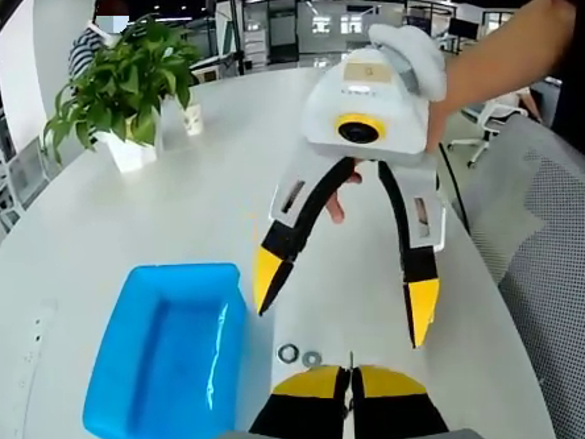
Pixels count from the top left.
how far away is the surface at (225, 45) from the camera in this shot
Seen from the camera, the surface at (225, 45) lies at a depth of 61.5 inches.

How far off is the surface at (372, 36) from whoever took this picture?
The scene depth at the surface at (372, 36) is 5.4 inches.

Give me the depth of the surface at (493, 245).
The photo places the surface at (493, 245) at a depth of 10.7 inches.

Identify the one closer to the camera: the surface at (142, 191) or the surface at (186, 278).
Between the surface at (142, 191) and the surface at (186, 278), the one that comes first in depth is the surface at (186, 278).

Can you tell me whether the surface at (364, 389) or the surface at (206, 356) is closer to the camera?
In this photo, of the surface at (364, 389) and the surface at (206, 356), the one closer to the camera is the surface at (364, 389).

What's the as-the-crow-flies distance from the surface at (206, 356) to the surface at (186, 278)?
In the real scene, the surface at (206, 356) and the surface at (186, 278) are separated by 2.8 inches, point to point.

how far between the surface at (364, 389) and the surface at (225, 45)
Between the surface at (364, 389) and the surface at (225, 45), the distance is 77.9 inches.

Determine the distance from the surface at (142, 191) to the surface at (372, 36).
The straight-line distance between the surface at (142, 191) and the surface at (372, 36) is 19.3 inches.

